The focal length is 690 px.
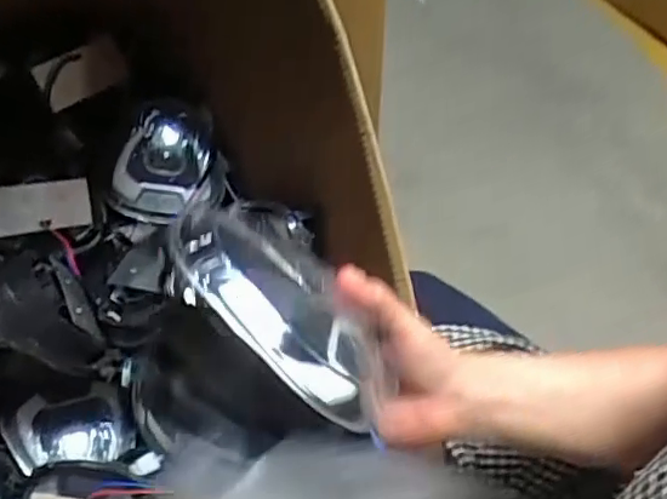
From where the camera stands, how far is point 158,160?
0.806m

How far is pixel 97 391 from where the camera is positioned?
0.788 meters

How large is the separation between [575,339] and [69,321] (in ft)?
4.815

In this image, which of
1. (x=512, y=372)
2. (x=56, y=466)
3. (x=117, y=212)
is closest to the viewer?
(x=512, y=372)

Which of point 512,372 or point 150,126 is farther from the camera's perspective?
point 150,126

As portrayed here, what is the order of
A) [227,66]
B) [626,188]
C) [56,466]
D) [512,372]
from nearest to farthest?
[512,372]
[227,66]
[56,466]
[626,188]

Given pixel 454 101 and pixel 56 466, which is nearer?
pixel 56 466

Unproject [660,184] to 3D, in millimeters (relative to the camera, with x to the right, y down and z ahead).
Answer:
(810, -161, 1699)

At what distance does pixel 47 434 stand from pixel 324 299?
507 mm

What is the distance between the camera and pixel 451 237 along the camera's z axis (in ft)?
5.066

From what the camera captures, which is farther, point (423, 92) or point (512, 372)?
point (423, 92)

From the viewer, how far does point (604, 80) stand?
1.524 m

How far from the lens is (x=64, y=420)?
0.776 metres

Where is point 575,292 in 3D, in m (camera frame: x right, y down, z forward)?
(0.623, 0.111, 1.764)

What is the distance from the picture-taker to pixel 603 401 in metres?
0.437

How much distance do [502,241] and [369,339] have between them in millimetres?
1250

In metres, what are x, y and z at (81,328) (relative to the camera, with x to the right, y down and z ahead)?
(-0.248, 0.078, 0.674)

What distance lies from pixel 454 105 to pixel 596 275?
71.2 centimetres

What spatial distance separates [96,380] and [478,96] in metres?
0.914

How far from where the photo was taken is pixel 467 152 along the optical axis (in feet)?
4.676

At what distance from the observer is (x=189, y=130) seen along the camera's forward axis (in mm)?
818

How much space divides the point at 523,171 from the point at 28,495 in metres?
1.195

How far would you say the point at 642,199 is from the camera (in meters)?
1.705
